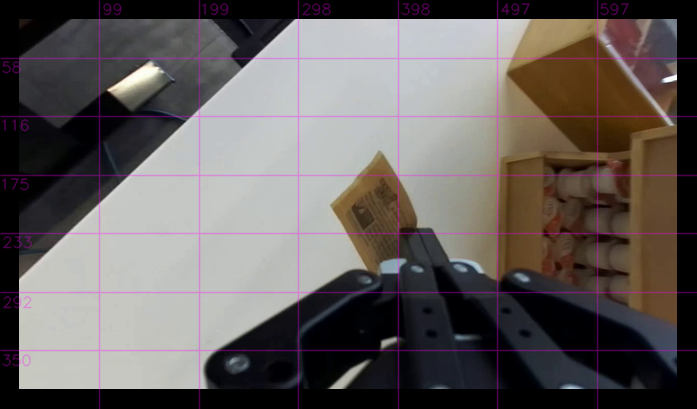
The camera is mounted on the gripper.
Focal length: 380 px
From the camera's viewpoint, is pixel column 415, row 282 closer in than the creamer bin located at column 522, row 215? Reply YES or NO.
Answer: YES.
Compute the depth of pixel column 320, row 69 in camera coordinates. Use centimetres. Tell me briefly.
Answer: Looks like 32.7 centimetres.
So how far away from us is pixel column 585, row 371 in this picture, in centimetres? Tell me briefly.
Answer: 7.5 centimetres, roughly.
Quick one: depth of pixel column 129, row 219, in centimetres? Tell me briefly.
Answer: The camera is 26.9 centimetres from pixel column 129, row 219.
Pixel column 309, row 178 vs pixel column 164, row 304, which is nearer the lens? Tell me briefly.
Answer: Pixel column 164, row 304 is closest.
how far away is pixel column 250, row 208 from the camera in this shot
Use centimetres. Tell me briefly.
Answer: Around 30.2 centimetres.
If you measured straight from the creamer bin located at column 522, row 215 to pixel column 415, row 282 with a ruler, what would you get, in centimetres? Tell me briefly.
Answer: My estimate is 31.5 centimetres.
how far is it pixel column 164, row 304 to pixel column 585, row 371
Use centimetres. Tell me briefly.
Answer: Close to 27.6 centimetres.
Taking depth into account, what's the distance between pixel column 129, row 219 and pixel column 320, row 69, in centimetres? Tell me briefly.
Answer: Best guess: 19.2 centimetres.
